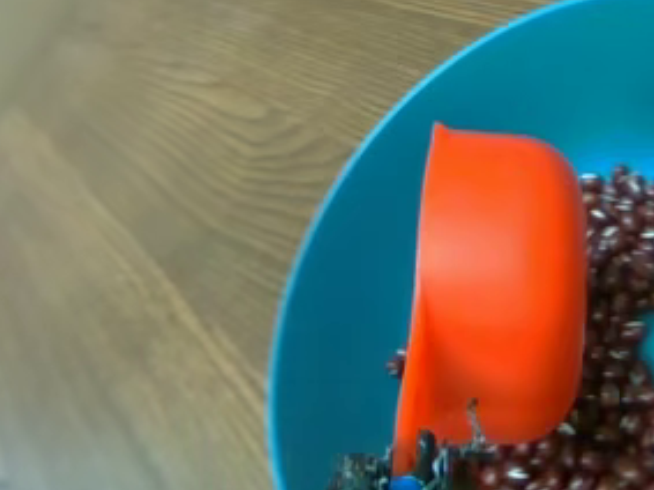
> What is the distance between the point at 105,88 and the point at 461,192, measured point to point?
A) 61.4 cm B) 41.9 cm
A
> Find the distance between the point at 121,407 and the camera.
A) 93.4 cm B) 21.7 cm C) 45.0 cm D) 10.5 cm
C
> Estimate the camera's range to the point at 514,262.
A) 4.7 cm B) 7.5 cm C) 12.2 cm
C
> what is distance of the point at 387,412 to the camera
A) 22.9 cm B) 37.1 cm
A
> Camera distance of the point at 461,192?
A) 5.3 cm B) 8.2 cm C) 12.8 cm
C
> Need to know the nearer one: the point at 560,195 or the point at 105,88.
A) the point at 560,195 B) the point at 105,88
A
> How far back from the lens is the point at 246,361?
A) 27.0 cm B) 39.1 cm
B
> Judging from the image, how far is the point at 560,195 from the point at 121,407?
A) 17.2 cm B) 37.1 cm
B
